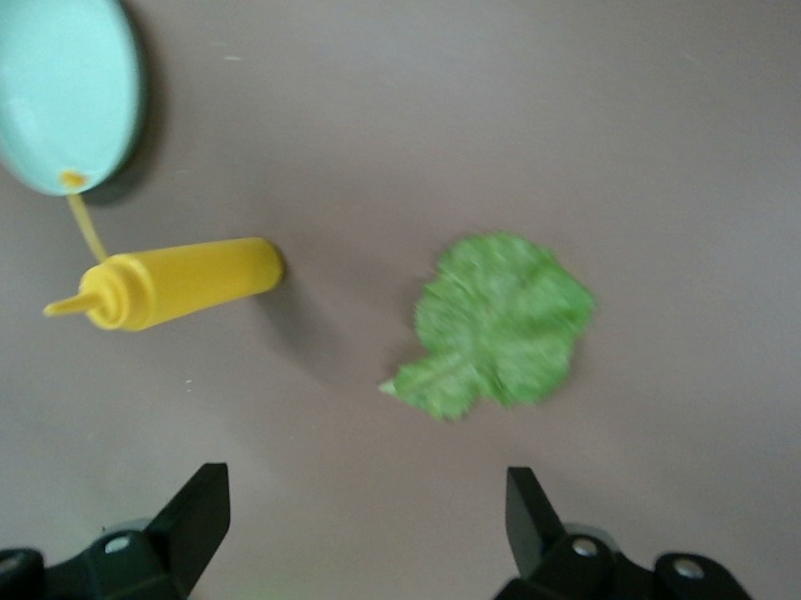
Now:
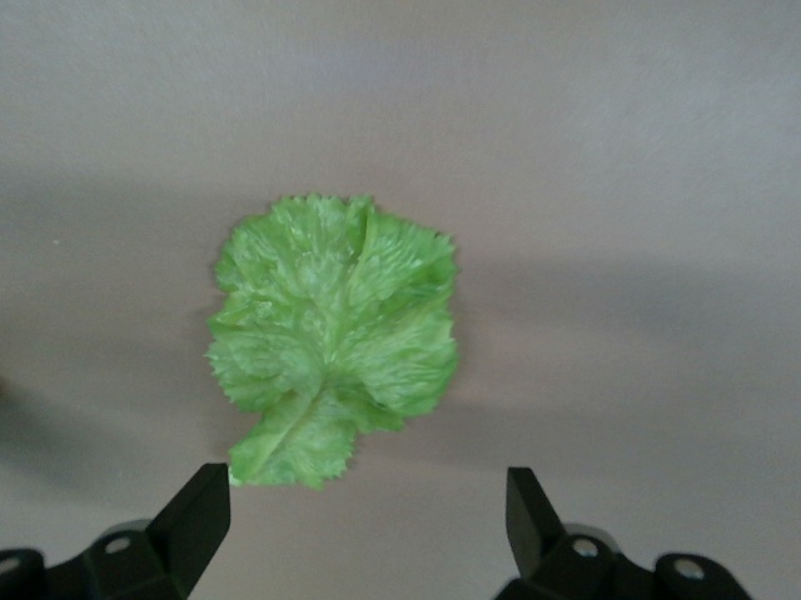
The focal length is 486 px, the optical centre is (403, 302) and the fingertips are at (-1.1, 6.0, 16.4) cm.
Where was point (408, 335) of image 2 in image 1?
[538, 345]
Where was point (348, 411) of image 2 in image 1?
[479, 379]
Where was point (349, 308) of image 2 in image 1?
[509, 313]
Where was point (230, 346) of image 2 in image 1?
[429, 305]
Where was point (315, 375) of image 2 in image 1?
[469, 345]
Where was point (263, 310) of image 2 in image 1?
[455, 293]
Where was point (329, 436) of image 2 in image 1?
[459, 389]
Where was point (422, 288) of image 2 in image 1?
[560, 320]
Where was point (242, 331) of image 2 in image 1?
[438, 300]
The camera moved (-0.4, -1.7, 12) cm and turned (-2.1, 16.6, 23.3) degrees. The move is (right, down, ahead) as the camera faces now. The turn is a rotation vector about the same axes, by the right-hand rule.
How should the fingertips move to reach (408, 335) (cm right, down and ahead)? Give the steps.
Same point in image 1: (538, 345)
Lens distortion: small
Corrected for the turn = (538, 345) rotated by (2.1, -16.6, -23.3) degrees = (400, 299)
Shift in y = 299 - 335 = -36 px
Pixels from centre = 299 - 302 = -3 px
Depth = (focal length × move down - pixels from centre × move ahead) / shift = (486 × (-1.7) - (-3) × 12) / (-36) = (-826.2 - (-36)) / (-36) = -790.2 / (-36) = 22.0 cm
Right of the camera = (x - centre x) × depth / focal length = (408 - 403) × 22.0 / 486 = 0.2 cm
Down from the camera = (y - centre y) × depth / focal length = (335 - 302) × 22.0 / 486 = 1.5 cm
Offset = (right, down, depth) - fingertips = (0.2, 1.5, 22.0) - (-1.1, 6.0, 16.4) = (1.3, -4.5, 5.6) cm
Between the fingers? no
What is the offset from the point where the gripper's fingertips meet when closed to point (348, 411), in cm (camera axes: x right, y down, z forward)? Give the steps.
Same point in image 1: (479, 379)
Lens distortion: small
Corrected for the turn = (479, 379) rotated by (2.1, -16.6, -23.3) degrees = (361, 353)
Shift in y = 353 - 411 = -58 px
Pixels from centre = 353 - 302 = 51 px
Depth = (focal length × move down - pixels from centre × move ahead) / shift = (486 × (-1.7) - 51 × 12) / (-58) = (-826.2 - 612) / (-58) = -1438.2 / (-58) = 24.8 cm
Right of the camera = (x - centre x) × depth / focal length = (348 - 403) × 24.8 / 486 = -2.8 cm
Down from the camera = (y - centre y) × depth / focal length = (411 - 302) × 24.8 / 486 = 5.6 cm
Offset = (right, down, depth) - fingertips = (-2.8, 5.6, 24.8) - (-1.1, 6.0, 16.4) = (-1.7, -0.4, 8.4) cm
Between the fingers? no
